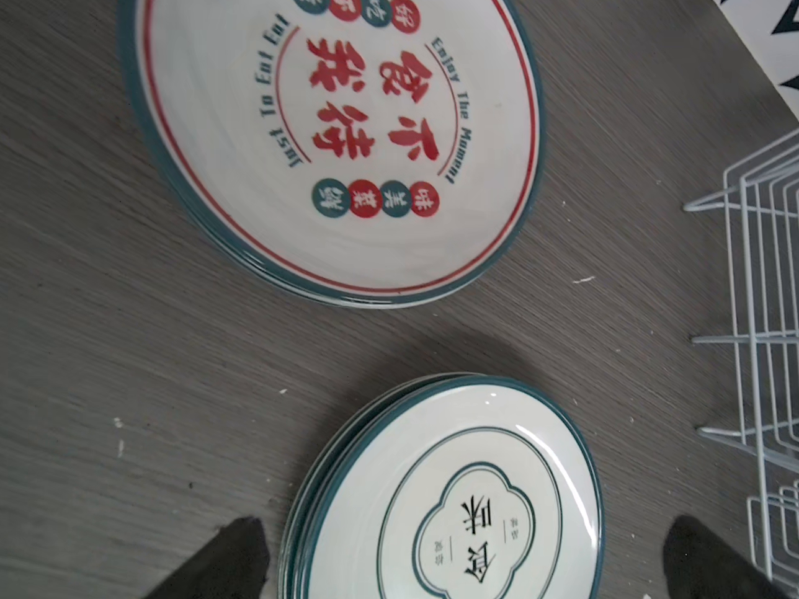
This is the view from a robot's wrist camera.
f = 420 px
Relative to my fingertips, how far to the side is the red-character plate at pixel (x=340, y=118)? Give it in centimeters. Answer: From here, 5.7 cm left.
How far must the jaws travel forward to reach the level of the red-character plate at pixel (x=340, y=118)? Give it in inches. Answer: 6.3 in forward.
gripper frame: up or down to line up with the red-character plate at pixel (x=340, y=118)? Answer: Go up.
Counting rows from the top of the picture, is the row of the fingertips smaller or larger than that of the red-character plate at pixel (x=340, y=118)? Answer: The row number is larger for the fingertips.
